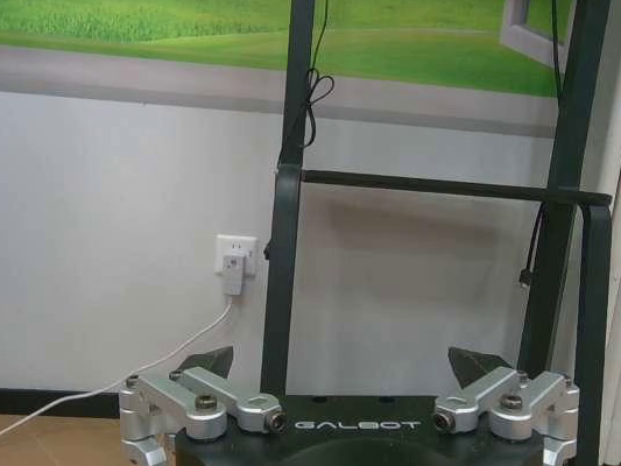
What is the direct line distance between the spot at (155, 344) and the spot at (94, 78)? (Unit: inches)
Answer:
Around 22.2 in, point to point.
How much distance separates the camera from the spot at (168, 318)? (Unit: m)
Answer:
Somewhere near 0.996 m.
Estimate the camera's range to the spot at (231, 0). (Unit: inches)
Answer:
The camera is 35.7 in from the spot at (231, 0).
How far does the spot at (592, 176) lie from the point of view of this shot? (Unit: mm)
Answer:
905 mm, roughly.
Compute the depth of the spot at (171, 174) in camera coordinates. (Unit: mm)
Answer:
It's roughly 950 mm from the lens.
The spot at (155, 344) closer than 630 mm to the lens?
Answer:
no
